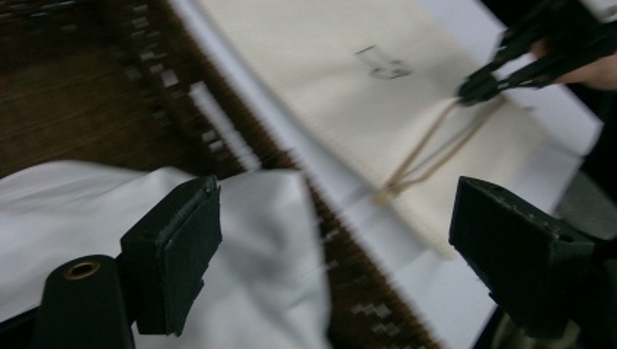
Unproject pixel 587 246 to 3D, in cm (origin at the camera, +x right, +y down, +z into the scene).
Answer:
(5.6, 1.5, 6.3)

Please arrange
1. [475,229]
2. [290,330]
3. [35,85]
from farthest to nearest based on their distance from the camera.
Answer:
[35,85] > [290,330] > [475,229]

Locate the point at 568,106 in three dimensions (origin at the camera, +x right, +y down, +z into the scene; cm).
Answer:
(42.0, -11.0, 50.7)

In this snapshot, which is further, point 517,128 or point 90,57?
point 517,128

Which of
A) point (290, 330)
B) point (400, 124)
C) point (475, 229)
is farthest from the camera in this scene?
point (400, 124)

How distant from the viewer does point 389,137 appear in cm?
35.4

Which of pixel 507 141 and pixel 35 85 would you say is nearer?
pixel 35 85

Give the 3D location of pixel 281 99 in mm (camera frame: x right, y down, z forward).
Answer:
(-28, -78, 327)

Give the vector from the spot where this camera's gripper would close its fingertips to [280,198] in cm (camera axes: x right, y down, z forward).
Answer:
(-2.5, 0.6, 6.1)

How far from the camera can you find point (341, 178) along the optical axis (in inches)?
12.44

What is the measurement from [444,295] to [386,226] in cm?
8.6

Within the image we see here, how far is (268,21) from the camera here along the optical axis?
364mm

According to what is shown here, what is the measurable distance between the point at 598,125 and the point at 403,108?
1.271 feet

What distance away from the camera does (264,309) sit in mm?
181

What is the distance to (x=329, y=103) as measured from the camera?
0.35 m

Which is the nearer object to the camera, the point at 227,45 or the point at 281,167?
the point at 281,167

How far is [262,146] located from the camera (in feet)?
0.66

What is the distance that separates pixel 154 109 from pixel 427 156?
0.943 ft

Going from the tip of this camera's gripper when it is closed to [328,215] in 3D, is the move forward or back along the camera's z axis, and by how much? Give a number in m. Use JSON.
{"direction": "forward", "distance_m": 0.070}

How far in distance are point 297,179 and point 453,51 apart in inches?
15.93

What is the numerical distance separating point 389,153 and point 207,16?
9.66 inches

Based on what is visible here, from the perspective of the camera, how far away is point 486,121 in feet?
1.34

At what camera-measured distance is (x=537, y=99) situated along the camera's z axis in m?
0.49

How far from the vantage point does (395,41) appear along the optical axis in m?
0.43

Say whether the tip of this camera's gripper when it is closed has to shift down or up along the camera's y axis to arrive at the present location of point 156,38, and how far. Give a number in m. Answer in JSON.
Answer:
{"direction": "up", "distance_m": 0.111}

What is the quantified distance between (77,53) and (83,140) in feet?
0.29

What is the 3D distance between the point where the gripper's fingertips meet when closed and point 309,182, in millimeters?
72
